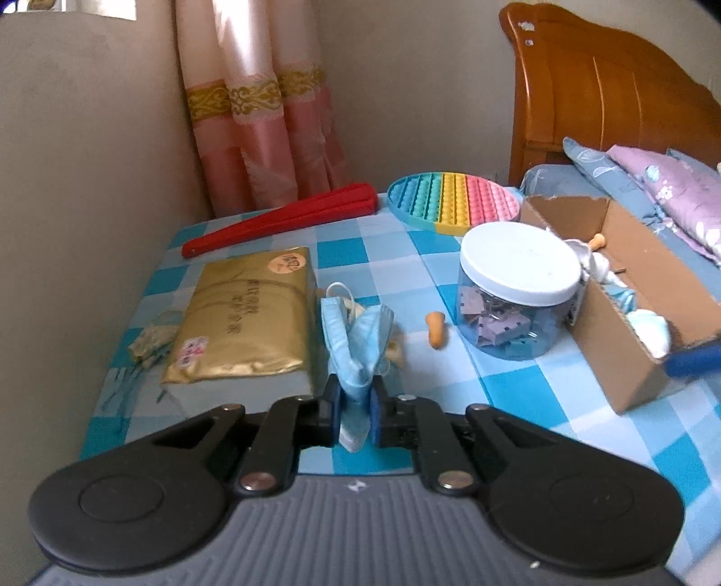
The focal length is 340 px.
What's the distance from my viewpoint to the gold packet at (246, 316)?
0.213 m.
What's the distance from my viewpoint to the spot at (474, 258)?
0.230 m.
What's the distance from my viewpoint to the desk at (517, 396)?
0.218 m.
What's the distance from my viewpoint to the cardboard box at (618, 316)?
0.184 m.
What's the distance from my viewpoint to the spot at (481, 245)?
0.241 m.
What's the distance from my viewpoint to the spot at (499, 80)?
0.924 m.
